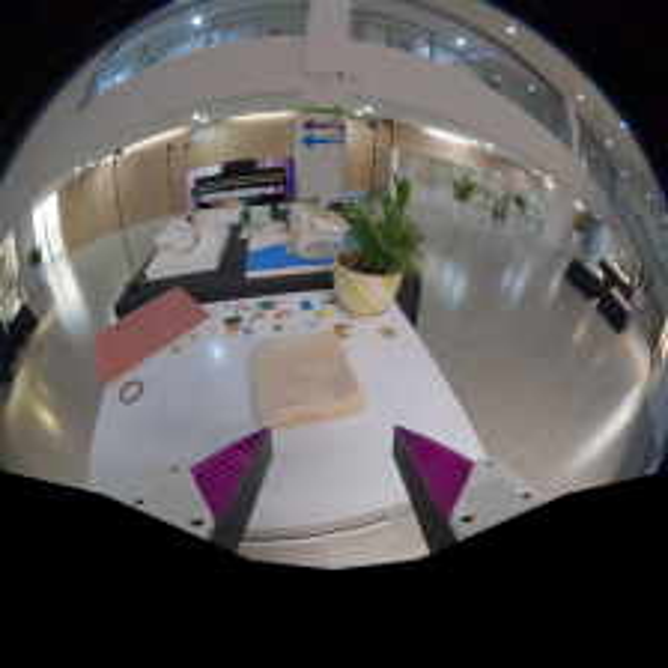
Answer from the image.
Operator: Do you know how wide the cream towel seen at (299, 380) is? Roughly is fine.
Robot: That'd be about 19 cm.
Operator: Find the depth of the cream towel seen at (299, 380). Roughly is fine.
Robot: Somewhere near 50 cm.
